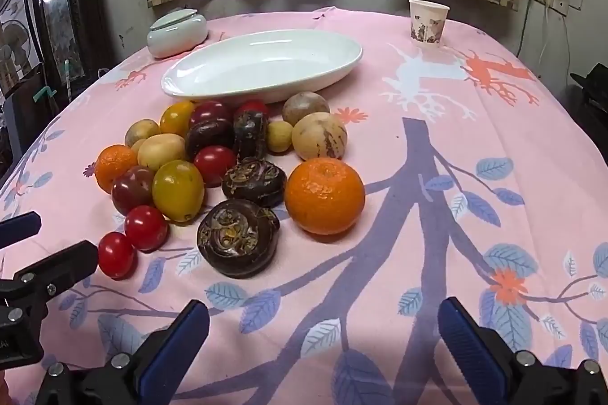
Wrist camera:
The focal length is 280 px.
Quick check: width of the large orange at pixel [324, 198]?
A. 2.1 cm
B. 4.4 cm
B
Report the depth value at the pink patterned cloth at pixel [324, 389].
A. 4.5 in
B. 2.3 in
A
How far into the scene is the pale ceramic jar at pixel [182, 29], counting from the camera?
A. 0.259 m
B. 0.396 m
B
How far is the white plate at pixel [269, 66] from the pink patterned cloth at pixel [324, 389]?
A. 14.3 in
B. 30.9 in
A
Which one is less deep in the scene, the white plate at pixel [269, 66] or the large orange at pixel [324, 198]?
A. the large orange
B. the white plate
A
